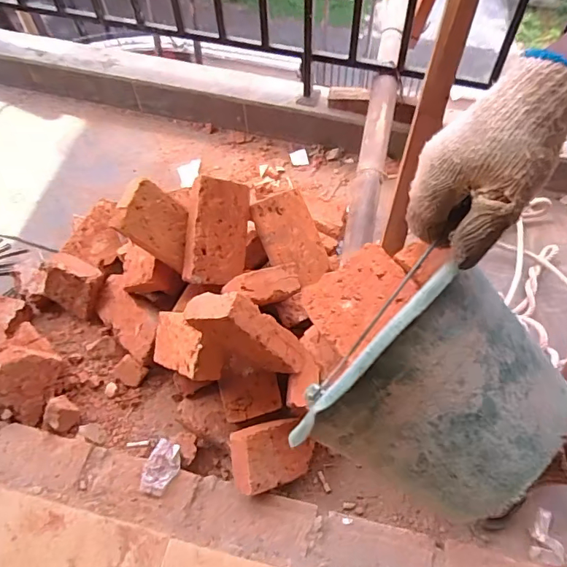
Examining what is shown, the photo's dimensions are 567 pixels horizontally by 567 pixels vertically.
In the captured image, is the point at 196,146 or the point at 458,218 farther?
the point at 196,146

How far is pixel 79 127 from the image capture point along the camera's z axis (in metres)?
1.338

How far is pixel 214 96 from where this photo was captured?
1286 millimetres

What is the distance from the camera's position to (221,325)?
67.8cm

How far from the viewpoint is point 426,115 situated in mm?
641

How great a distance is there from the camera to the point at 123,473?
827 mm

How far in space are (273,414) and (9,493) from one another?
18.19 inches

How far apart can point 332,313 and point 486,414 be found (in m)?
0.160

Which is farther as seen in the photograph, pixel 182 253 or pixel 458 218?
pixel 182 253

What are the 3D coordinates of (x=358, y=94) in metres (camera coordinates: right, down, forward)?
(0.207, -0.514, 1.239)

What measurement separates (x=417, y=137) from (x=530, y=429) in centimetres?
45.8

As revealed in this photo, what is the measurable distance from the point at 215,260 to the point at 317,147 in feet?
1.963

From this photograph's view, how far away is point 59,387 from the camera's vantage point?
0.935 meters

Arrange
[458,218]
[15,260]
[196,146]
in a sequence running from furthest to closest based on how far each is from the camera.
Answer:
1. [196,146]
2. [15,260]
3. [458,218]

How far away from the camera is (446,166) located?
1.053 feet

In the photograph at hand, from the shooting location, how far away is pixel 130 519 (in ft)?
2.549

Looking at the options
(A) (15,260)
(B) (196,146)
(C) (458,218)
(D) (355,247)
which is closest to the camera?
(C) (458,218)

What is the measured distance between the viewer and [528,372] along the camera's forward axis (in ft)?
1.180

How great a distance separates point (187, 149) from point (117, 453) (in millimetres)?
825

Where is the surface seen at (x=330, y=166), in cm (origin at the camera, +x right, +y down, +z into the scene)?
(13.4, -32.9, 128.6)

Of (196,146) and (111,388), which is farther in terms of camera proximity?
(196,146)

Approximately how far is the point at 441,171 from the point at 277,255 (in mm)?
584

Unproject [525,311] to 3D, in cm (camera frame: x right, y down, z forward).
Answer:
(56.2, 6.6, 102.6)
